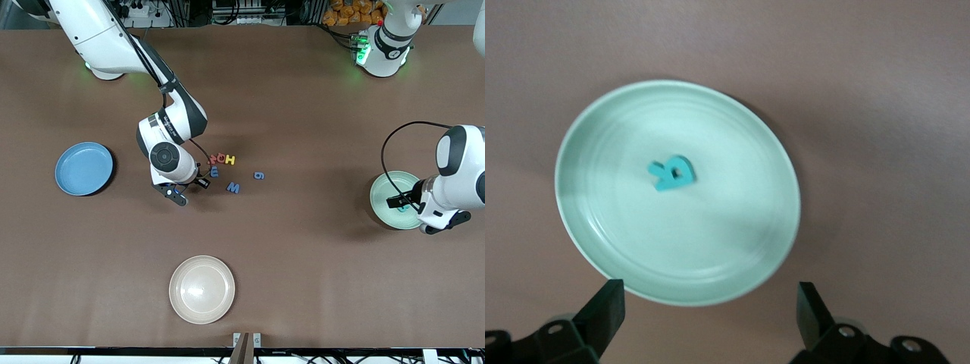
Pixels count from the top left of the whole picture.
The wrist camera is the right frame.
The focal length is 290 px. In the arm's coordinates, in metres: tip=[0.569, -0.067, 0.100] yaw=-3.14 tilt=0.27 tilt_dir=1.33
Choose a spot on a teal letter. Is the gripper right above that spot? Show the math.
Teal letter: pixel (671, 173)
Spot straight below the gripper: (726, 214)
Gap right in the picture ≈ -0.044 m
Gap up in the picture ≈ 0.040 m
Picture right, in the arm's axes = (cos(yaw), sin(yaw)) = (cos(-3.14), sin(-3.14)) = (-1.000, -0.002)
Picture up, in the arm's axes = (-sin(yaw), cos(yaw)) = (0.002, -1.000)
Move = gap right · picture right + gap up · picture up = -0.044 · (-1.000, -0.002) + 0.040 · (0.002, -1.000) = (0.044, -0.040) m
New position = tip + move = (0.569, -0.067) + (0.044, -0.040) = (0.613, -0.107) m
Length of the move = √(0.044² + (-0.040)²) = 0.059 m
Lined up (within 0.02 m)? 0.059 ≥ 0.02, so no
